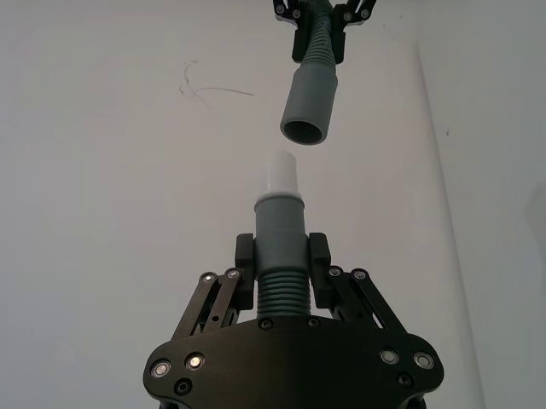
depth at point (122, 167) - 50 centimetres.
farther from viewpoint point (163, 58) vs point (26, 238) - Point (163, 58).
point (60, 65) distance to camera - 57 centimetres.
